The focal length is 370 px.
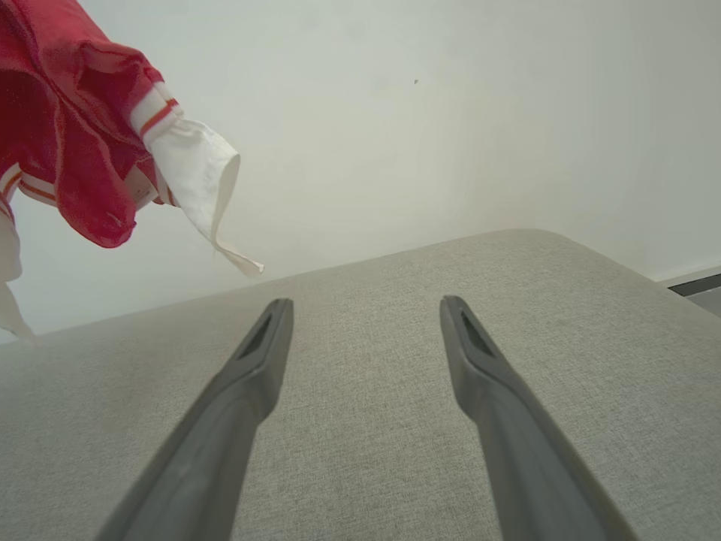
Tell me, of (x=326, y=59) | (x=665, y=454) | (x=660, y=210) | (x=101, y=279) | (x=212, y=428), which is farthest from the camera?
(x=660, y=210)

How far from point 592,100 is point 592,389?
592mm

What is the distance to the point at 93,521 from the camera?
215 mm

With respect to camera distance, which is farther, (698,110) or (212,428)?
(698,110)

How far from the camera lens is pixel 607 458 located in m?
0.198

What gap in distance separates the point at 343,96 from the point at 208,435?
585 millimetres

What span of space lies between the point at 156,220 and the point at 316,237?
258 millimetres

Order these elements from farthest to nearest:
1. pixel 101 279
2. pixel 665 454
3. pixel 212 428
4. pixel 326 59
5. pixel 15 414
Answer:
pixel 101 279
pixel 326 59
pixel 15 414
pixel 665 454
pixel 212 428

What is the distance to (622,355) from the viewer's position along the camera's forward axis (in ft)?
0.861

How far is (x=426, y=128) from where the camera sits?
606mm

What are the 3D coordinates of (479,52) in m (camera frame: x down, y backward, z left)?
(-0.346, -0.569, -0.188)

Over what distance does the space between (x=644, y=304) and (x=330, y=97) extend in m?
0.494

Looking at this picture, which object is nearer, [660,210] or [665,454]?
[665,454]

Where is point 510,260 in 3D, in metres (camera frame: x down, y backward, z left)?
(-0.012, -0.422, -0.174)

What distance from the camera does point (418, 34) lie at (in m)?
0.549

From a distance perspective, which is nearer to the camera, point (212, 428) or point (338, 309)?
point (212, 428)

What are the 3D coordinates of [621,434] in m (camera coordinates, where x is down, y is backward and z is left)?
(0.098, -0.209, -0.155)

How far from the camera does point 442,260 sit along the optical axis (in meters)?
0.447

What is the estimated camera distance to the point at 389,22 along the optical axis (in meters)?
0.538

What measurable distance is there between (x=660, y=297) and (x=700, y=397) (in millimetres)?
127

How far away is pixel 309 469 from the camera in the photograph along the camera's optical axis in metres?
0.223

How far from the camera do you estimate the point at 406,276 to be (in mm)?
418

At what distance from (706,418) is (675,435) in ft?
0.091
